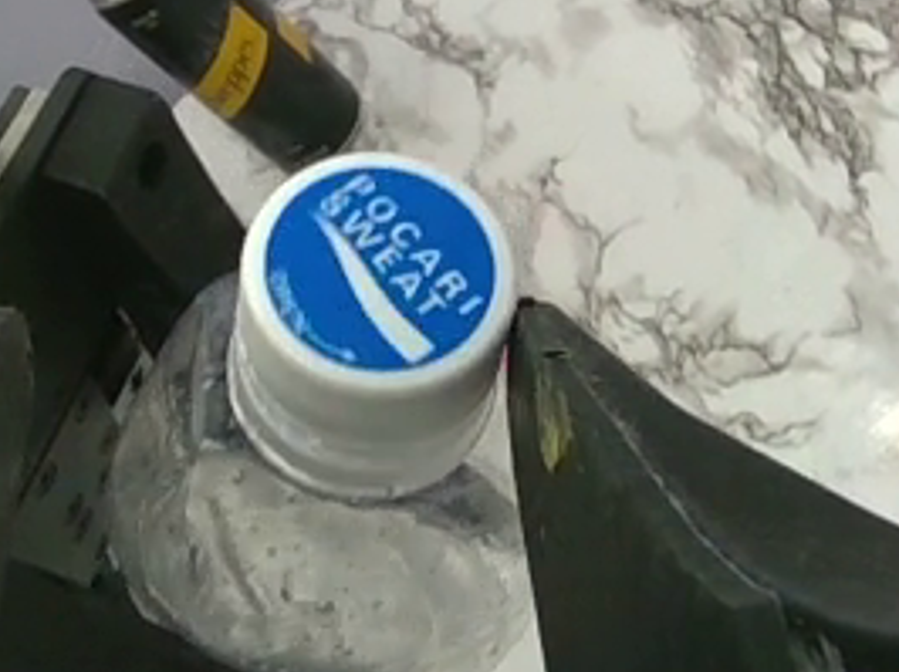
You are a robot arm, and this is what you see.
**Question:** Do you know how wide the round blue plastic screw cap is? A rough figure will do.
**Answer:** around 29 mm

**Question:** depth of the round blue plastic screw cap
A rough figure will do.
**Answer:** around 142 mm

